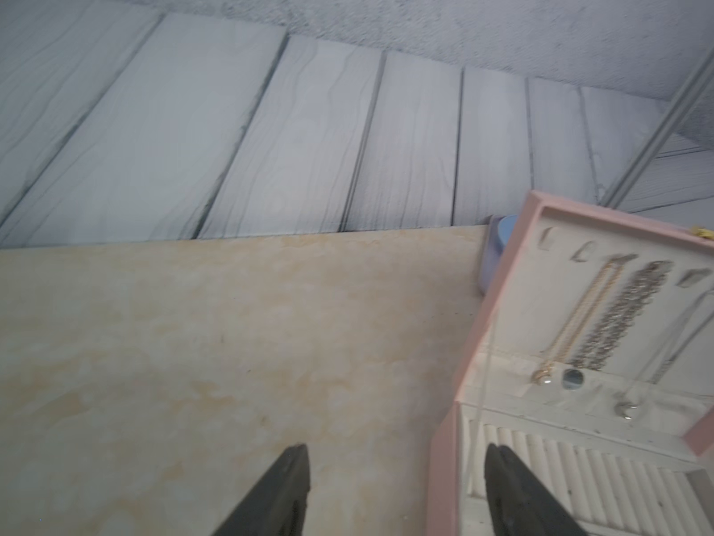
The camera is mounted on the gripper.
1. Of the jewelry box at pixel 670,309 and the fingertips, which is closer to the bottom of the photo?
The fingertips are nearer the bottom of the photo than the jewelry box at pixel 670,309.
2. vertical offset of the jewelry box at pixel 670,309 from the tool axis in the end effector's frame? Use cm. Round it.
Go 3 cm down.
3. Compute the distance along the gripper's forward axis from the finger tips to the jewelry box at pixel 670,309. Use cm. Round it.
About 14 cm along the axis.
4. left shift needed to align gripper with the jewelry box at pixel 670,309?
No
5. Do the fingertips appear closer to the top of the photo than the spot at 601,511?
Yes.
